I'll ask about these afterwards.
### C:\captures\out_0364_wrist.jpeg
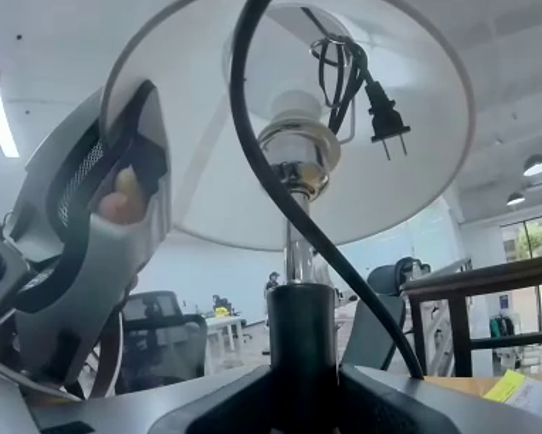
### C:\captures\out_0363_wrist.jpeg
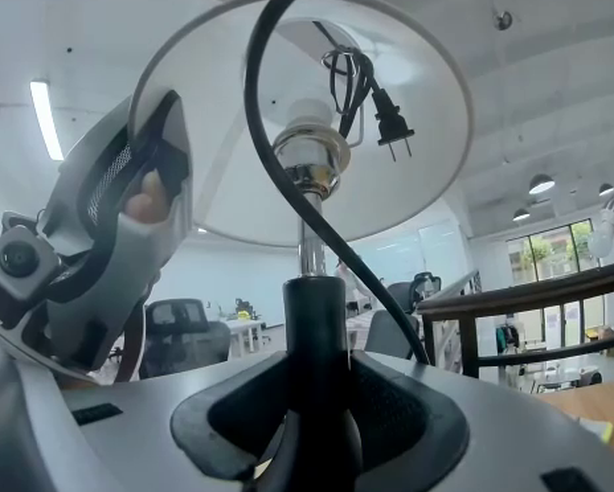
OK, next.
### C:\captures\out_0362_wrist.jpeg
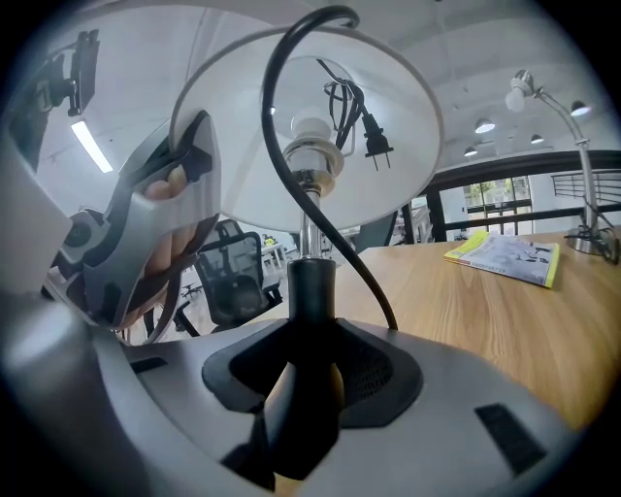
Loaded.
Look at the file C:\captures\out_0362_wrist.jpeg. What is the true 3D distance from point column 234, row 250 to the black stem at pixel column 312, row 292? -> The distance of point column 234, row 250 from the black stem at pixel column 312, row 292 is about 1022 mm.
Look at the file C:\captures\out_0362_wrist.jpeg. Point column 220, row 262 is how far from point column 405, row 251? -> A straight line from point column 405, row 251 to point column 220, row 262 would be 1068 mm long.
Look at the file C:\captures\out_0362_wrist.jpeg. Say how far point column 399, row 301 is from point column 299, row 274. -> distance from point column 399, row 301 to point column 299, row 274 is roughly 234 mm
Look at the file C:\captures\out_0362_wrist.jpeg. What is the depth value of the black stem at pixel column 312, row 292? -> The black stem at pixel column 312, row 292 has a depth from the camera of 95 mm.
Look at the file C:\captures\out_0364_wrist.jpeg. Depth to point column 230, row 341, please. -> Seen from the camera, point column 230, row 341 lies at a depth of 3813 mm.
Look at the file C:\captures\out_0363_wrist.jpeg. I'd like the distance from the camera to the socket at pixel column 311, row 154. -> From the lens, the socket at pixel column 311, row 154 is about 112 mm away.
